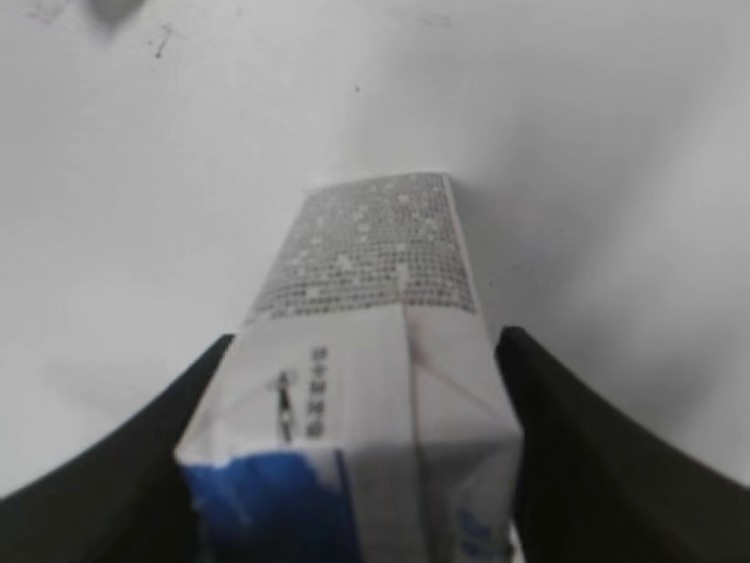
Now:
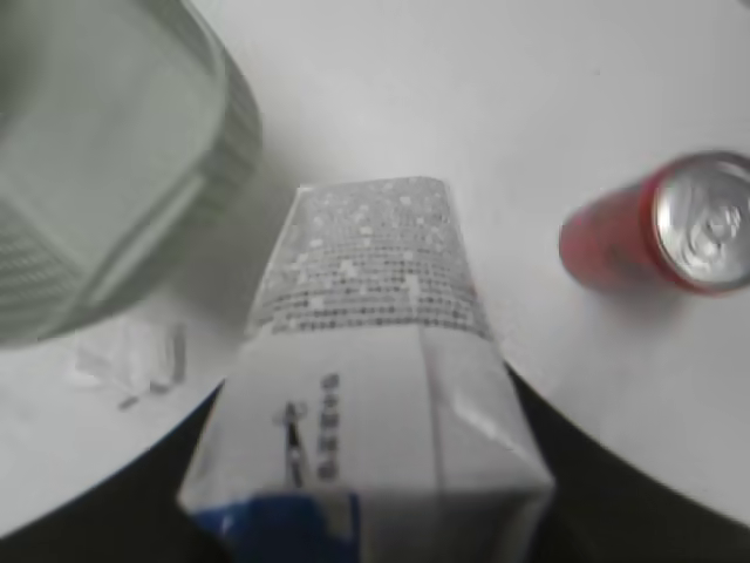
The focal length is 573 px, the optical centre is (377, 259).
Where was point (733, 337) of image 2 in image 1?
out of view
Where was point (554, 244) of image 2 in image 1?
out of view
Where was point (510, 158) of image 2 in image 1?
out of view
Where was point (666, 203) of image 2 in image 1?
out of view
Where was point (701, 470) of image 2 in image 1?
out of view
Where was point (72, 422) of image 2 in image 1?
out of view
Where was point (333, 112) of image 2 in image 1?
out of view
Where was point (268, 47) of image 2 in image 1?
out of view
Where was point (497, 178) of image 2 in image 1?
out of view
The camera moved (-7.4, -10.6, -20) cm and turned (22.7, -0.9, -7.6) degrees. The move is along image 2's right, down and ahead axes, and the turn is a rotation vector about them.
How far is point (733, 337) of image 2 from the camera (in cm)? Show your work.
Match in image 1: out of view, so can't triangulate
Depth ≈ 34.3 cm
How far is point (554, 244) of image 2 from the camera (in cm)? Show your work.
Match in image 1: out of view, so can't triangulate
Depth ≈ 35.2 cm
